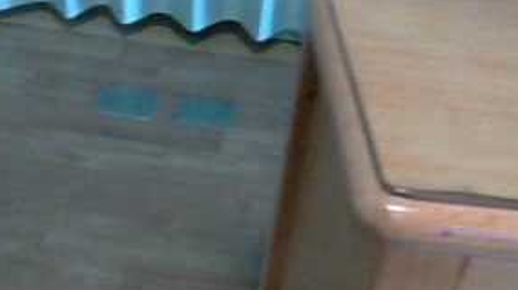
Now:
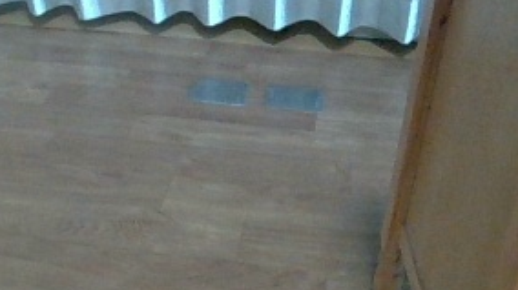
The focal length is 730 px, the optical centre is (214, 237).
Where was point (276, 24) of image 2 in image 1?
[195, 25]
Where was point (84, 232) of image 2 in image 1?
out of view
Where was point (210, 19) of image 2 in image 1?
[126, 16]
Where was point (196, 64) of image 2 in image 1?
[107, 67]
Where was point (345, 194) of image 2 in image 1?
[240, 230]
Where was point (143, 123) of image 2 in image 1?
[39, 138]
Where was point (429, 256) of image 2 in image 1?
out of view
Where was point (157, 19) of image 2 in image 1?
[71, 13]
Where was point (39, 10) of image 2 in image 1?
out of view
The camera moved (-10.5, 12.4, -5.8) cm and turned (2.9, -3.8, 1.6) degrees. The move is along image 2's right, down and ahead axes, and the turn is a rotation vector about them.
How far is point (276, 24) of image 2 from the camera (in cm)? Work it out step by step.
Same point in image 1: (195, 25)
Lens distortion: small
Without the rotation = (195, 25) rotated by (-2.9, 3.8, -1.6) degrees = (238, 64)
Parallax in y = 64 - 24 = 40 px
Pixels from centre = 64 - 237 = -173 px
Depth = (focal length × move down - pixels from centre × move ahead) / parallax = (730 × 12.4 - (-173) × (-5.8)) / 40 = (9052 - 1003.4) / 40 = 8048.6 / 40 = 201.2 cm
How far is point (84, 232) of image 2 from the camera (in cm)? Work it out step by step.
Same point in image 1: out of view, so can't triangulate
Depth by eye ≈ 115.8 cm
